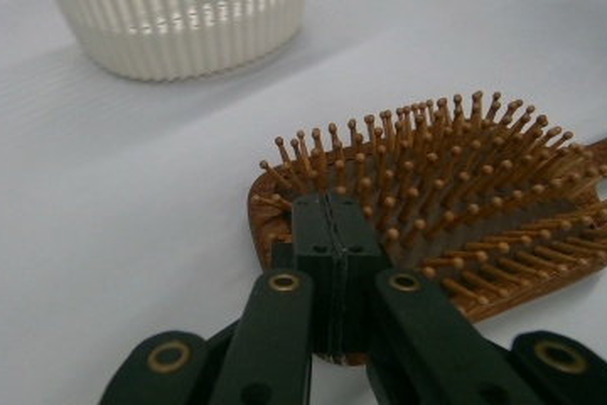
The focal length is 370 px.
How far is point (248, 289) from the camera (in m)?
0.13
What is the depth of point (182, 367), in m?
0.06
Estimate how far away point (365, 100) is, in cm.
20.2
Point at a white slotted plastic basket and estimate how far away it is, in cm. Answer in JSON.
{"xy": [157, 39], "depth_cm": 18.4}
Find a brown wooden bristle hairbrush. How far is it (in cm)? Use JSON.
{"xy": [469, 183], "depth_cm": 13.5}
